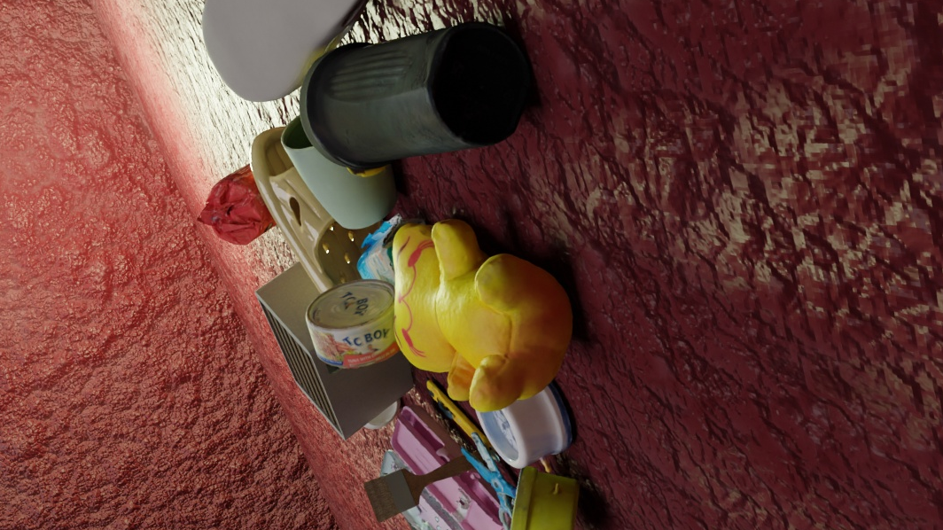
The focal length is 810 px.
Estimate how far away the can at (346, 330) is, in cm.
71.9
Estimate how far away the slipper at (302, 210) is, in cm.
84.7
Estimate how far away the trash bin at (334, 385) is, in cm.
100.0
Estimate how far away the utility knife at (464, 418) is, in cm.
92.6
